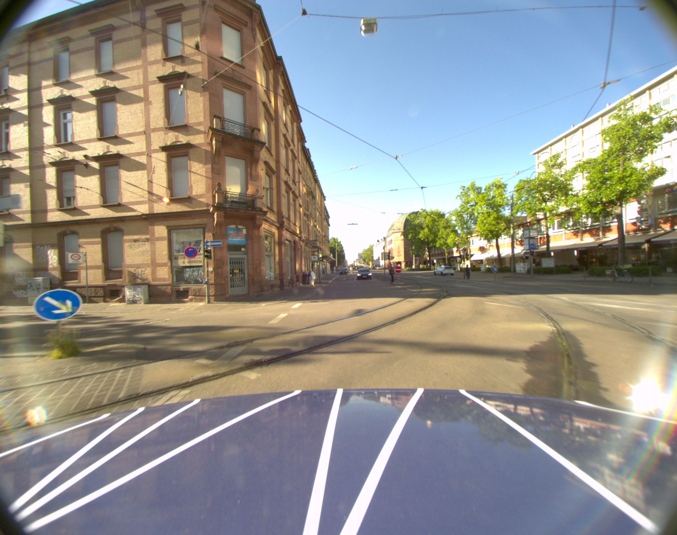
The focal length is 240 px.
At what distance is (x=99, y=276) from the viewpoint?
45.6 ft

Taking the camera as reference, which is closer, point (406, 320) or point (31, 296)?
point (406, 320)

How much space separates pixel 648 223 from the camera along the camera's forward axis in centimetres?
2228

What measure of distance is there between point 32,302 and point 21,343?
11.7 meters

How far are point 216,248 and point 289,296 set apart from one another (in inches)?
193

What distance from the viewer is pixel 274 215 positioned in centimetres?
1660

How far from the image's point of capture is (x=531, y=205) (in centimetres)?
3050

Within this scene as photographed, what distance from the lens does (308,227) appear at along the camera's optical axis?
2958cm

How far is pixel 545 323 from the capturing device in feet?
30.6

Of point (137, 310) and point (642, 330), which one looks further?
point (137, 310)

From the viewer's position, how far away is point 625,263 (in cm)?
2655

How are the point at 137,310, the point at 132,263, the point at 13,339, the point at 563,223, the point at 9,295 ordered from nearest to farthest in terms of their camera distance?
the point at 13,339 < the point at 137,310 < the point at 132,263 < the point at 9,295 < the point at 563,223

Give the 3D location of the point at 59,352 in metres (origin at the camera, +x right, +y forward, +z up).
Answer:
(-6.95, 5.89, -2.03)

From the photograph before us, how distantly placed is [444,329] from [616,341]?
451 cm

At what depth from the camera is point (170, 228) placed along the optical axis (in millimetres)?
12870

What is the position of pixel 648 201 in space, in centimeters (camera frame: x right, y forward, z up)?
(2577, 1988, 574)

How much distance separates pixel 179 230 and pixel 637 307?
2423 centimetres

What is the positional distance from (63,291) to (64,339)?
10921 mm

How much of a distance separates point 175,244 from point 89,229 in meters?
5.68

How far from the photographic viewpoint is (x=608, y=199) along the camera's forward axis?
68.9 ft

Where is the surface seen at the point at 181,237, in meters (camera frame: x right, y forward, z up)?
(-8.91, 13.42, 1.81)

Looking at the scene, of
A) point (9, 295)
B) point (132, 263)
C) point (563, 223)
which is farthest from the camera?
point (563, 223)

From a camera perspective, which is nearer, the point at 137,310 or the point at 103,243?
the point at 137,310
